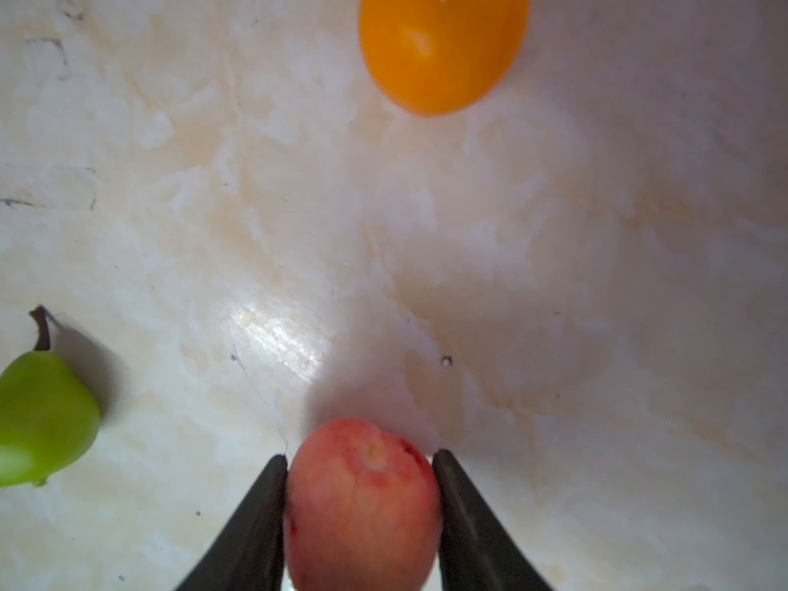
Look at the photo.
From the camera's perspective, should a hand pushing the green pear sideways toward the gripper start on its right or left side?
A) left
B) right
A

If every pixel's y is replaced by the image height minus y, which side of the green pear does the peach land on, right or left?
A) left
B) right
B

